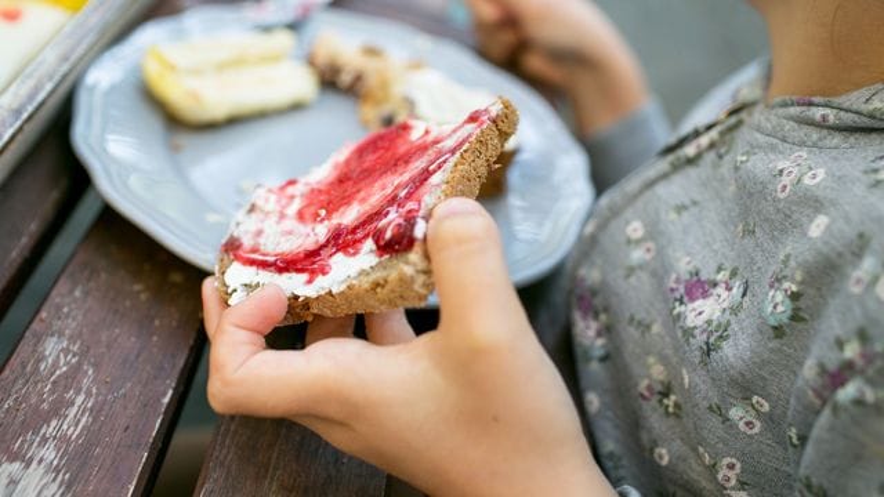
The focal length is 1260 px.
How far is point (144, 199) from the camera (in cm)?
46.8
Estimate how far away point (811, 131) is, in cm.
41.8
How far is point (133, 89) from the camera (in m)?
0.53
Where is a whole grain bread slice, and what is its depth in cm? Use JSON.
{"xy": [412, 264], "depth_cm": 36.6}
